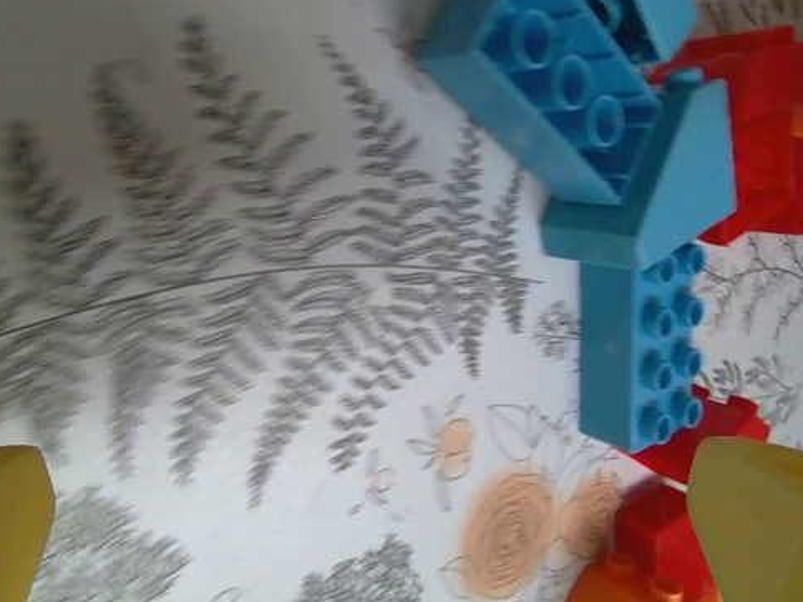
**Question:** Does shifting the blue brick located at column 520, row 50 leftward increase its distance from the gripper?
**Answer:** Nope.

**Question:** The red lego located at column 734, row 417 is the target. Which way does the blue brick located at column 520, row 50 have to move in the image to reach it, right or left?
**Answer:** right

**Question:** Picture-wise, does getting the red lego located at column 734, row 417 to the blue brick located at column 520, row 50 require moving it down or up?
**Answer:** up

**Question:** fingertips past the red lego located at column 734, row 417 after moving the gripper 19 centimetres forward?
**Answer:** Yep.

